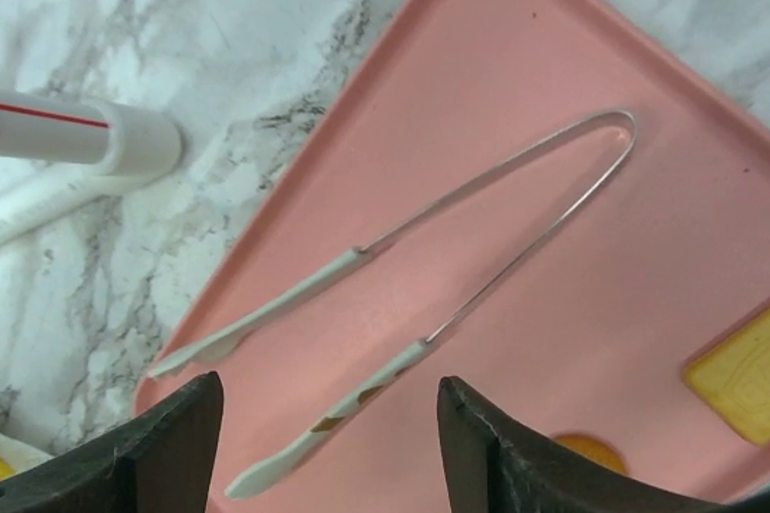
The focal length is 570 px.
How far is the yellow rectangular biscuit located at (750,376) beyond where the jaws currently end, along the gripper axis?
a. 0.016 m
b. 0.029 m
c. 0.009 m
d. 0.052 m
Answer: b.
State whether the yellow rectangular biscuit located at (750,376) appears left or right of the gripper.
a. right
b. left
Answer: a.
